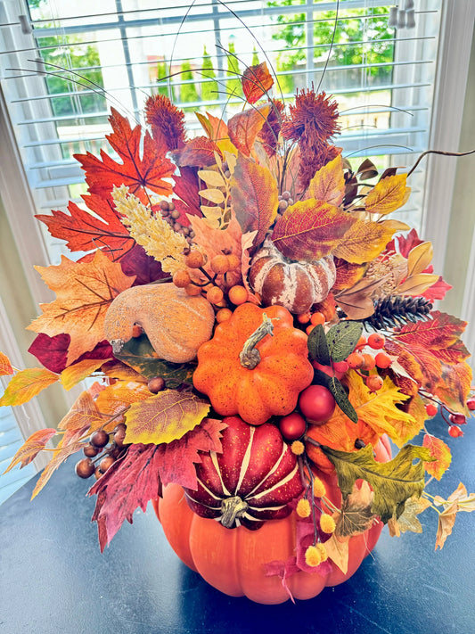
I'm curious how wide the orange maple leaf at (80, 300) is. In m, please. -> I'd say 0.112 m.
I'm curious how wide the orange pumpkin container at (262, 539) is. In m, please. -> I'd say 0.195 m.
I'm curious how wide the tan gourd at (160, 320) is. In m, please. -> I'd say 0.068 m.
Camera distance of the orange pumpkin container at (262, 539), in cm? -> Roughly 53.0 cm from the viewpoint.
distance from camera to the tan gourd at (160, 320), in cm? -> Somewhere near 50.8 cm.
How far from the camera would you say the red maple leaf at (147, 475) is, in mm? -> 479 mm.
